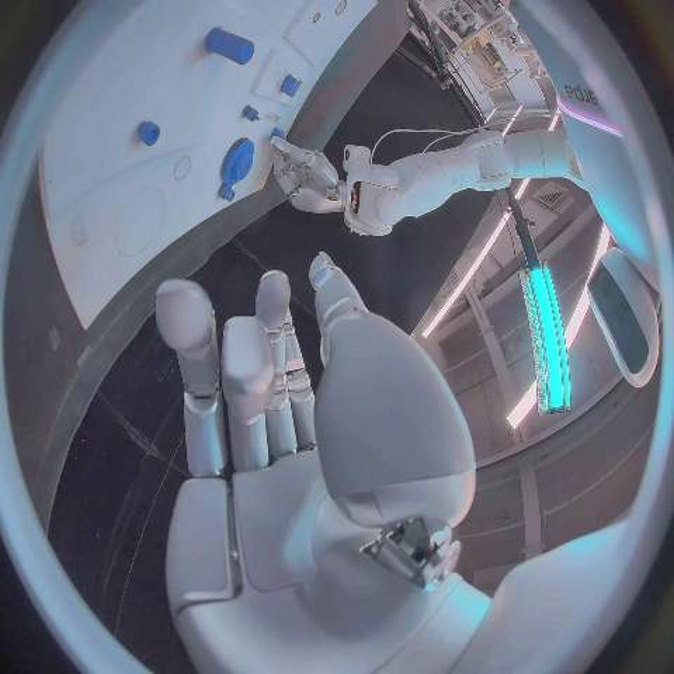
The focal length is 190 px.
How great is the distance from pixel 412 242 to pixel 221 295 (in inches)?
44.35

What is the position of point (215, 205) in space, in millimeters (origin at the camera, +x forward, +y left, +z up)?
(239, 182, 166)

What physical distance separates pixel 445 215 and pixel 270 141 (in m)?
1.25

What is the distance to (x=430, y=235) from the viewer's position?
108.9 centimetres

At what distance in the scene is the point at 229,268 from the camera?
82.7 centimetres

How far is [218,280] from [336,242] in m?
0.65

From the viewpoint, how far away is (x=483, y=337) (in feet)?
6.35

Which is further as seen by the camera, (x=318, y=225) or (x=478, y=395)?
(x=478, y=395)

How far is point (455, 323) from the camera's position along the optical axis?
264.4cm

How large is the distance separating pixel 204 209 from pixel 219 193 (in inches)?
1.22

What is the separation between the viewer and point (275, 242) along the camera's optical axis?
0.97 meters

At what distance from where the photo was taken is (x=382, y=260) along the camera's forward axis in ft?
3.68

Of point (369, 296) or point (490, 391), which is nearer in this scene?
point (369, 296)

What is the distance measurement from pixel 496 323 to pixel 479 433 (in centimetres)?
124.3

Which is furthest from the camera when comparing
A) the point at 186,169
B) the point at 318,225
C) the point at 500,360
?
the point at 500,360

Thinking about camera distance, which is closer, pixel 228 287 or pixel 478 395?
pixel 228 287

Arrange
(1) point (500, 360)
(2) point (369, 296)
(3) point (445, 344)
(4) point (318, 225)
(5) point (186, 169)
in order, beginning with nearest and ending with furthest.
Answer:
(5) point (186, 169)
(4) point (318, 225)
(2) point (369, 296)
(1) point (500, 360)
(3) point (445, 344)

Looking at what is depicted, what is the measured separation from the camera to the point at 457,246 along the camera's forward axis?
114.3 cm

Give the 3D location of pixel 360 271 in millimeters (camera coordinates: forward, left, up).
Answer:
(1130, -182, 319)

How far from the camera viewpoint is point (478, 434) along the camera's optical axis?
200.8cm

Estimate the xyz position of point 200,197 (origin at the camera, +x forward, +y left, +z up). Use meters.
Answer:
(0.190, 0.174, 0.149)

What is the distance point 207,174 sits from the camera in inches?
6.87

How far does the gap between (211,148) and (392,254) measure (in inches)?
44.25
